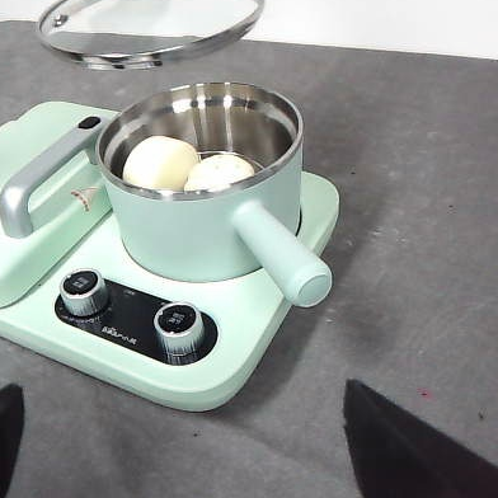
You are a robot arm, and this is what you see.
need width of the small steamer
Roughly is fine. approx. 140 mm
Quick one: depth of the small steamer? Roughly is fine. approx. 400 mm
